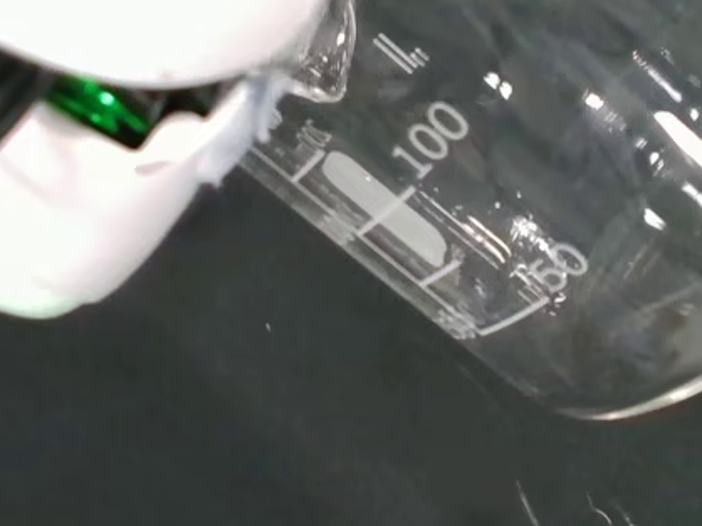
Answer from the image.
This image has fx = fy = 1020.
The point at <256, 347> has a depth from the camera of 26.7 cm.
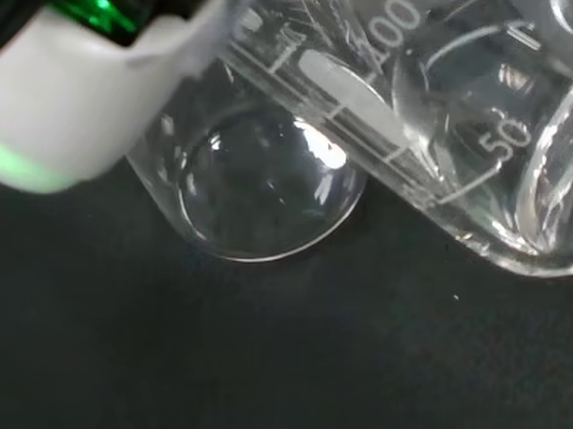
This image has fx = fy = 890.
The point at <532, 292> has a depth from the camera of 22.4 cm.
